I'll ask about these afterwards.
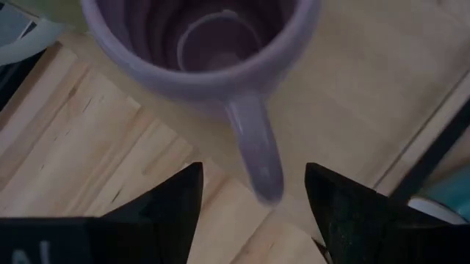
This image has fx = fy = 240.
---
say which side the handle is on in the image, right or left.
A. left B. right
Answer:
A
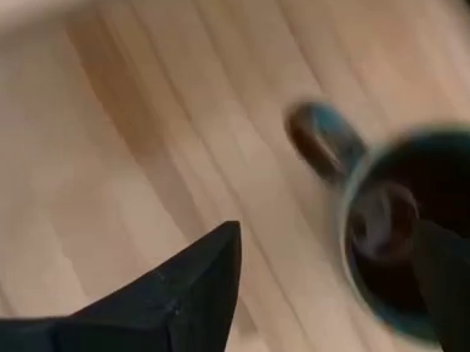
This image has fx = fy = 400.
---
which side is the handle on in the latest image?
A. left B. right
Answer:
B
